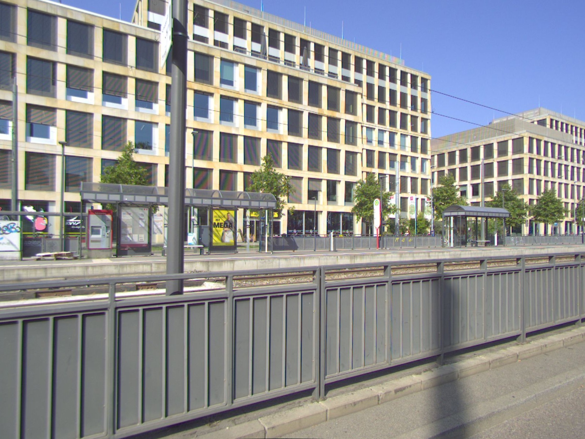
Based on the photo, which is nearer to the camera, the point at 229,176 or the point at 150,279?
the point at 150,279

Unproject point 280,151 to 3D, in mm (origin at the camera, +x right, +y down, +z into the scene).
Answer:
(-1419, -7394, 40664)

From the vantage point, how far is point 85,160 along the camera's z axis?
3073cm

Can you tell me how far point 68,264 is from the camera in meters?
10.9

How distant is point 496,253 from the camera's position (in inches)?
854

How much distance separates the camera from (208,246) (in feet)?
57.8

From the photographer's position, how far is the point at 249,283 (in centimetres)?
970

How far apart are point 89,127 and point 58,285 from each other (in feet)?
83.5

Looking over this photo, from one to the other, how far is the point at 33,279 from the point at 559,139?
301 feet

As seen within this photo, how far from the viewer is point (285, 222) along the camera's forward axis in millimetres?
40818

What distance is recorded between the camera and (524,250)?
24975 mm

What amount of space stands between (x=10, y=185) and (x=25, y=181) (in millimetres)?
5324

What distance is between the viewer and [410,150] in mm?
67728

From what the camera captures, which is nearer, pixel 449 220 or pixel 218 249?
pixel 218 249

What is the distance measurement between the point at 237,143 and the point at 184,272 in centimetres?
2777

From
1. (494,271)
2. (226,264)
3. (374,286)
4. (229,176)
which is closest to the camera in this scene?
(374,286)

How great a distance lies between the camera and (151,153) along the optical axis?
3325 cm

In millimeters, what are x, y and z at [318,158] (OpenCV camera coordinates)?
(3070, -7093, 43627)

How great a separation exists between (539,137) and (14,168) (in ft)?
270

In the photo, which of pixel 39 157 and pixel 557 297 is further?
pixel 39 157

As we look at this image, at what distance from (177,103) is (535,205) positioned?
6865 centimetres

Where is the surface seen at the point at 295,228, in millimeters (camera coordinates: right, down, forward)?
(369, 950, 41836)

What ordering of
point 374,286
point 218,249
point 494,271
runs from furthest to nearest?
point 218,249 → point 494,271 → point 374,286
